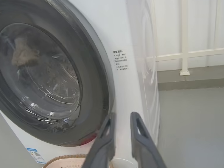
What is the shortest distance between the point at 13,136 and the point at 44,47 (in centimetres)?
85.6

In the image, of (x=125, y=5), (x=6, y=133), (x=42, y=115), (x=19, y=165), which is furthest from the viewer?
(x=6, y=133)

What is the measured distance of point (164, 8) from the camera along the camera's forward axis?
0.874m

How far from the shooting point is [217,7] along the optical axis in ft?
2.710

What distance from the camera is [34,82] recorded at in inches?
19.41

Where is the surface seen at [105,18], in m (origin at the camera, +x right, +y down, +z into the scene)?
(-0.014, -0.128, 0.290)

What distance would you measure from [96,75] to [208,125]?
642 mm

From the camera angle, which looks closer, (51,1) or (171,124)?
(51,1)

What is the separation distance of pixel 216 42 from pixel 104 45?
3.045 ft

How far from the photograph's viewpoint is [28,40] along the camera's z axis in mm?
390

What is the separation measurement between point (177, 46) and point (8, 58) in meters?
0.908

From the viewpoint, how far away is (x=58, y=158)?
520 millimetres

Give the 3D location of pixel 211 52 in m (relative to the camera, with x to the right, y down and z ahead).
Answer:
(0.651, -0.207, 0.934)

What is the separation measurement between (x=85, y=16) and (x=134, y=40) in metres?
0.108

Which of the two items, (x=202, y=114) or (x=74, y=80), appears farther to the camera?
(x=202, y=114)

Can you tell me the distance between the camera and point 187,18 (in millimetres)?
851

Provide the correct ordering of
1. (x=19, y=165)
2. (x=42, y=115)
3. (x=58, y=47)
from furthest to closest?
(x=19, y=165) > (x=42, y=115) > (x=58, y=47)

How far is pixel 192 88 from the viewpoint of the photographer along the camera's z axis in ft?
3.161

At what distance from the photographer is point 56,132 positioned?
449 millimetres

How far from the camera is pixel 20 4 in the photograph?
0.304m

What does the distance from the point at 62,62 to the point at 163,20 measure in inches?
29.72

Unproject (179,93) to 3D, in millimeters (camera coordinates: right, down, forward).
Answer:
(456, 64, 968)

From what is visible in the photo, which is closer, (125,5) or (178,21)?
(125,5)
